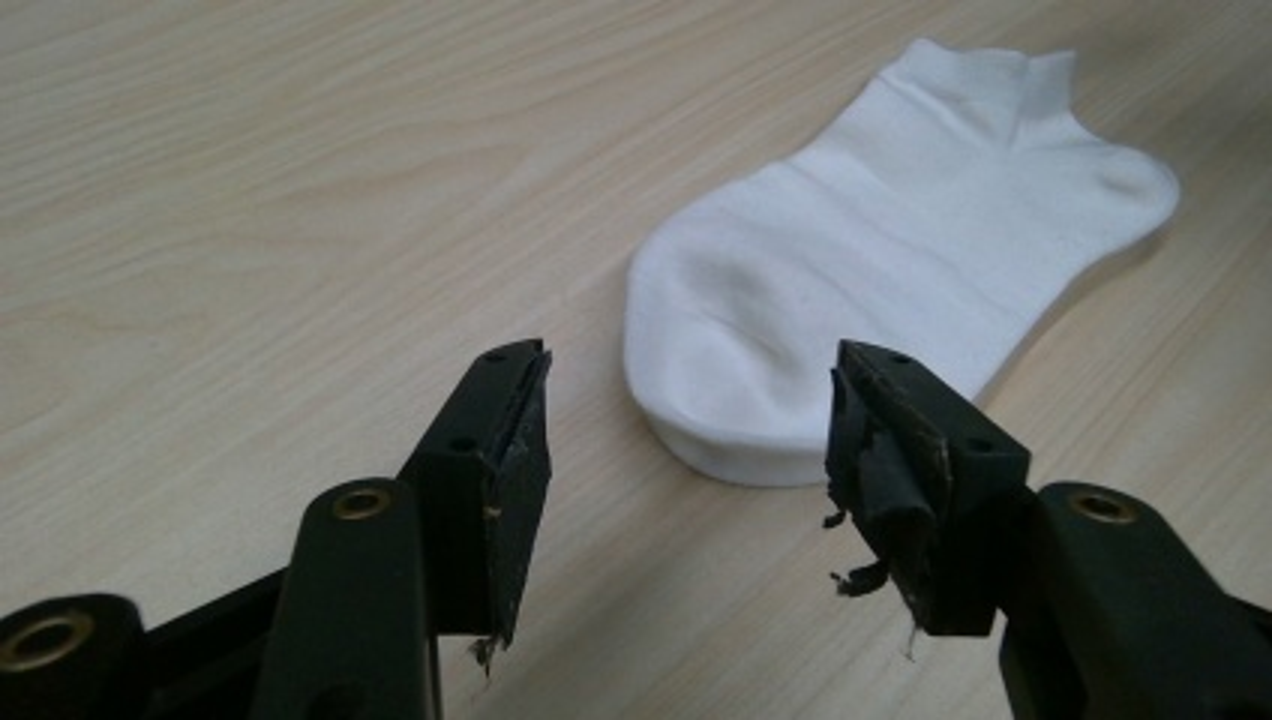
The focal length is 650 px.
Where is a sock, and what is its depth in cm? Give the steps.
Position in the image: (886, 256)
Edge pixels: (805, 150), (980, 394)
Size in the image = sqrt((980 - 805)**2 + (394 - 150)**2) = 300 px
True size ~ 8.5 cm
Distance = focal length * true size / size in the image = 650 * 8.5 / 300 = 18.4 cm
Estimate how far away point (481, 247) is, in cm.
17.3
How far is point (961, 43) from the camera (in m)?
0.241
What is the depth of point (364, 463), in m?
0.141
